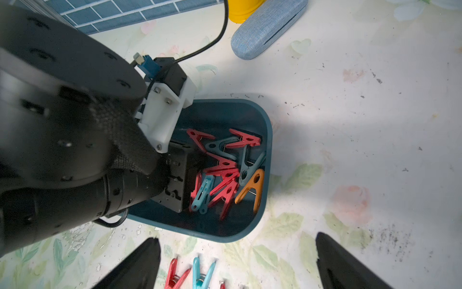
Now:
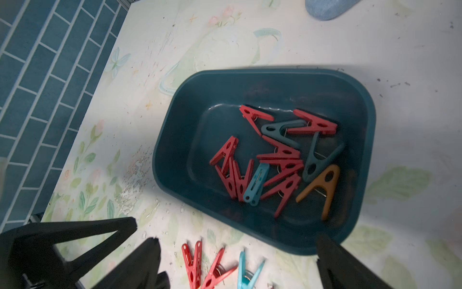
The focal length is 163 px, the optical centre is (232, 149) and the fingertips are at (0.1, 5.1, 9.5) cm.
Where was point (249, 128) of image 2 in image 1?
[195, 147]
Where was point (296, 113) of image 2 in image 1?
[231, 131]
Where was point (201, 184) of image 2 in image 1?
[156, 203]
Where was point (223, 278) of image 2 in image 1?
[178, 286]
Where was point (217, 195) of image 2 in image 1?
[170, 210]
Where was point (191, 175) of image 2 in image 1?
[147, 197]
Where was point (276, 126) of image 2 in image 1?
[216, 144]
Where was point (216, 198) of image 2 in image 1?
[170, 213]
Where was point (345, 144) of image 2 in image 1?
[265, 152]
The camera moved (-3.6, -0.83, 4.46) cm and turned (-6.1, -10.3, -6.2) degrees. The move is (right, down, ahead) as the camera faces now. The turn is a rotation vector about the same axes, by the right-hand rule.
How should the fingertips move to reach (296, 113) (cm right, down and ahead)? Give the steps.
In image 1: (231, 131)
Lens distortion: small
With the camera's turn undone = (231, 131) rotated by (6.1, 10.3, 6.2) degrees = (264, 114)
Disparity in x = 264 - 296 = -32 px
Pixels from centre = 264 - 232 = 32 px
Depth = (focal length · move right - pixels from centre · move ahead) / disparity = (163 · (-3.6) - 32 · 4.46) / (-32) = (-586.8 - 142.72) / (-32) = -729.52 / (-32) = 22.8 cm
Right of the camera ≈ 8.9 cm
Down from the camera ≈ -4.8 cm
From the fingertips = (right, down, depth) - fingertips = (8.9, -4.8, 22.8) - (0.1, 5.1, 9.5) = (8.8, -9.9, 13.3) cm
Between the fingers? no
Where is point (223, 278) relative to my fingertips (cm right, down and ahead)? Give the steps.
In image 1: (178, 286)
Lens distortion: small
With the camera's turn undone = (178, 286) rotated by (6.1, 10.3, 6.2) degrees = (200, 249)
Disparity in y = 249 - 278 = -29 px
Pixels from centre = 249 - 149 = 100 px
Depth = (focal length · move down - pixels from centre · move ahead) / disparity = (163 · (-0.83) - 100 · 4.46) / (-29) = (-135.29 - 446) / (-29) = -581.29 / (-29) = 20.0 cm
Right of the camera ≈ -1.2 cm
Down from the camera ≈ 14.8 cm
From the fingertips = (right, down, depth) - fingertips = (-1.2, 14.8, 20.0) - (0.1, 5.1, 9.5) = (-1.3, 9.7, 10.5) cm
Between the fingers? no
